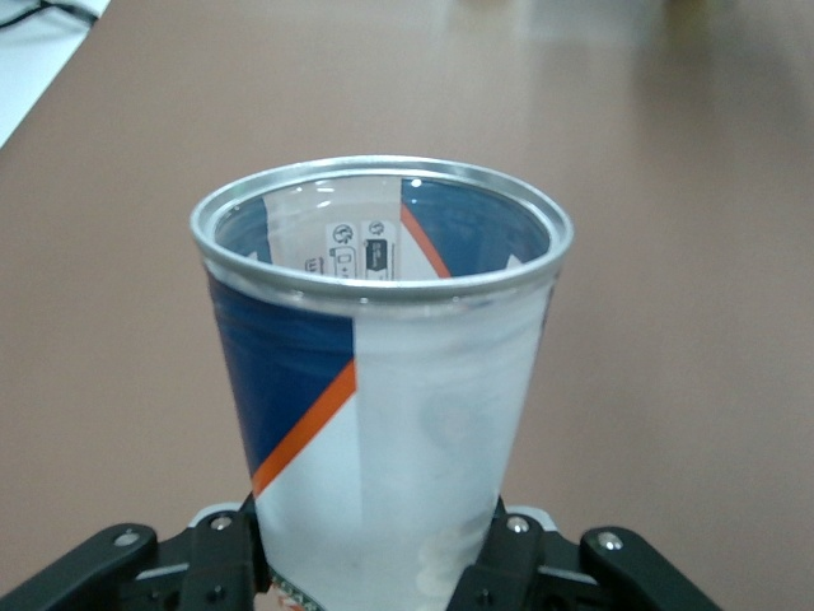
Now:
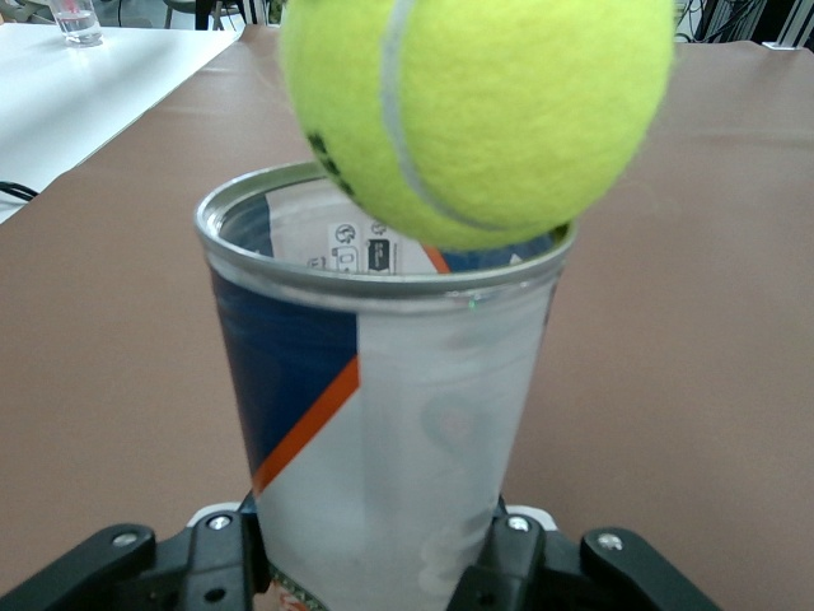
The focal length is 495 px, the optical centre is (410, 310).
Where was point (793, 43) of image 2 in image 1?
out of view
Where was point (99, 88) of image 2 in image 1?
out of view
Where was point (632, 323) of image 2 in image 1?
[771, 223]
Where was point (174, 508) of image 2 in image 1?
hidden
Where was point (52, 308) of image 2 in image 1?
[141, 169]
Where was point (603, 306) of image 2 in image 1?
[739, 197]
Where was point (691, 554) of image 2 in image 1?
[791, 487]
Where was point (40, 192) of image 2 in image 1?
[98, 15]
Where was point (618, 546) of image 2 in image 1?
on the gripper
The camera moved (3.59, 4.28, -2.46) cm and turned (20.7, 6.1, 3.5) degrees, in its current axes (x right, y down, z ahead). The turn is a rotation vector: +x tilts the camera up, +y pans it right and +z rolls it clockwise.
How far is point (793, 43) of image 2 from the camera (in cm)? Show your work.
Match in image 1: out of view, so can't triangulate
Estimated depth ≈ 106.1 cm
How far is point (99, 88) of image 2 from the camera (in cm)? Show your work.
Match in image 1: out of view, so can't triangulate
Estimated depth ≈ 80.6 cm
